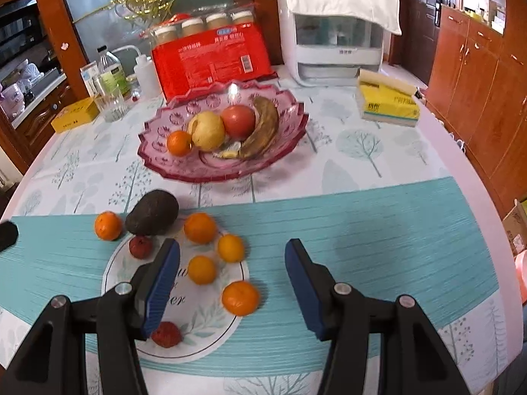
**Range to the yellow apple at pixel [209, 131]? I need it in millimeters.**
360

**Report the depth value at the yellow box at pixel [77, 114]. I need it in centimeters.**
58.3

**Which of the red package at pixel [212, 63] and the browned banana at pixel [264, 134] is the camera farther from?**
red package

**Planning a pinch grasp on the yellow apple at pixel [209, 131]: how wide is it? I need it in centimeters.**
5.5

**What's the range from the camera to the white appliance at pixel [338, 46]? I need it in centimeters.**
42.2

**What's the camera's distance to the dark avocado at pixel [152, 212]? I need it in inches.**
11.0

